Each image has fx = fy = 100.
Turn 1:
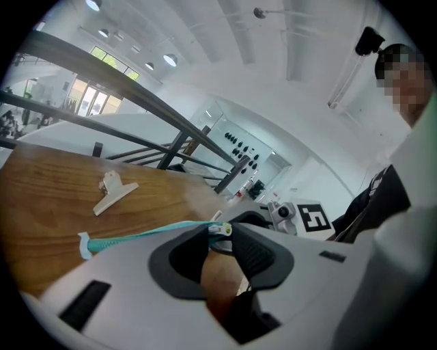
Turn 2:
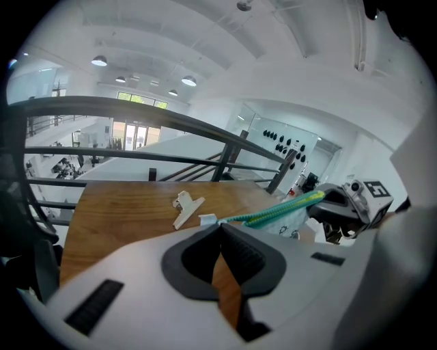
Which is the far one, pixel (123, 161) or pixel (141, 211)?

Pixel (123, 161) is further away.

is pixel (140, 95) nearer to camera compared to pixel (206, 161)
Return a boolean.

False

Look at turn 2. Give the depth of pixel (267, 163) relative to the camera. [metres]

Its depth is about 3.96 m.

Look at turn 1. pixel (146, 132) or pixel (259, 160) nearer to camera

Pixel (146, 132).

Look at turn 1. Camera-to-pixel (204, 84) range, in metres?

About 2.92 m.

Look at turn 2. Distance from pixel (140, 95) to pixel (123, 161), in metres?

I get 5.56 m.

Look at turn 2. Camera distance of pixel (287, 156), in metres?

Pixel (287, 156) sits about 1.77 m away.

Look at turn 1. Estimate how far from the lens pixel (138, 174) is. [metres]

The camera is 0.36 m from pixel (138, 174).

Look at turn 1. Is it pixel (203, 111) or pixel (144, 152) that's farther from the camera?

Pixel (203, 111) is deeper.

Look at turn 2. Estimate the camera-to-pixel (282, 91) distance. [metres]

It's 1.74 m away.

